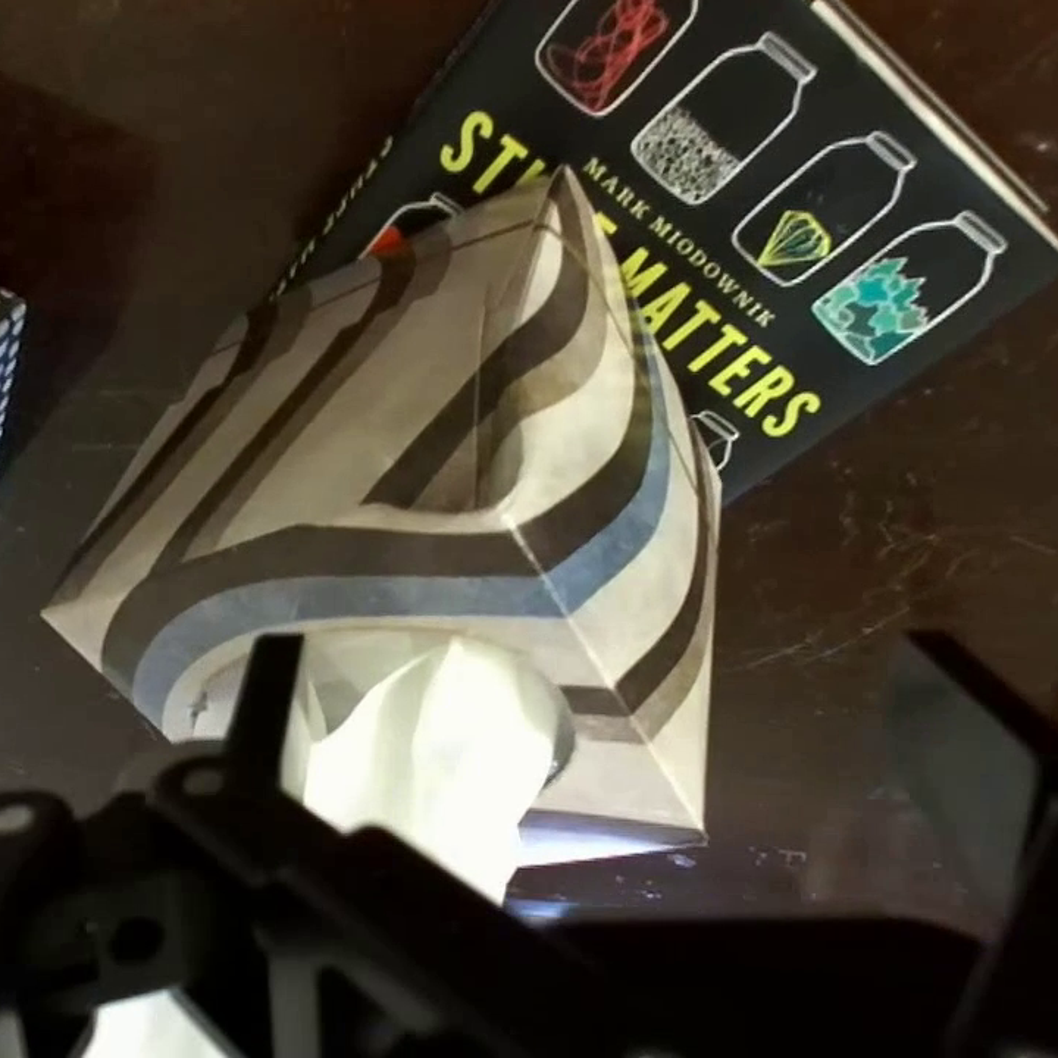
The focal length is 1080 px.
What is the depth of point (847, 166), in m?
0.258
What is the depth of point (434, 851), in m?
0.206
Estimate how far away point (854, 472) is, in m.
0.351
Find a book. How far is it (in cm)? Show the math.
Location: (826, 229)
Edge pixels: (432, 83), (966, 340)
Size in pixels = sqrt((966 - 432)**2 + (340 - 83)**2) = 593 px
Physical size ~ 15.3 cm
Depth = focal length * physical size / size in pixels = 1080 * 15.3 / 593 = 27.9 cm
